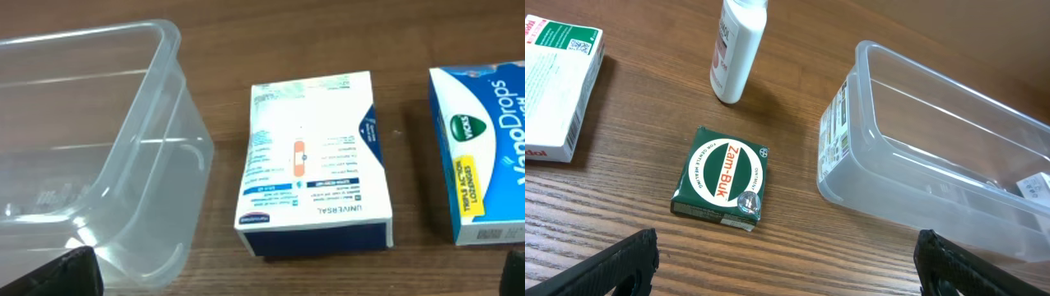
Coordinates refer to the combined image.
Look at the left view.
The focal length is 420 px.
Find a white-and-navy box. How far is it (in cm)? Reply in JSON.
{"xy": [315, 163], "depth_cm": 22.8}
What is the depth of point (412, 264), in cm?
22.4
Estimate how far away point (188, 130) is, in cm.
25.9
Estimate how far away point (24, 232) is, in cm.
18.0
